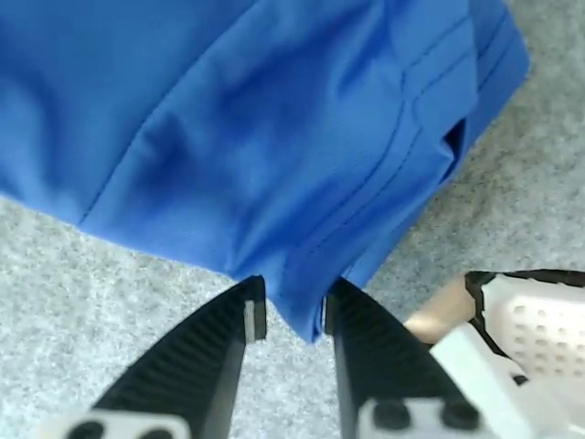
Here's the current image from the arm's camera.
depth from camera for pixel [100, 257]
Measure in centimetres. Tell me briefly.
The camera sees pixel [100, 257] at a depth of 14 centimetres.
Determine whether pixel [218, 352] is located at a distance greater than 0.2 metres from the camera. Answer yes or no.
no
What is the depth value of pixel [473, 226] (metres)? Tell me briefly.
From the viewpoint of this photo, pixel [473, 226] is 0.15 metres away.
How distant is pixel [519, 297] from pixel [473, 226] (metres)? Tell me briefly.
Pixel [473, 226] and pixel [519, 297] are 0.03 metres apart.
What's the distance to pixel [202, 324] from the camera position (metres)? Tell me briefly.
From the lens, pixel [202, 324] is about 0.11 metres away.
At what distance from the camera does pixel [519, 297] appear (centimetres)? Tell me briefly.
In this image, the depth of pixel [519, 297] is roughly 16 centimetres.
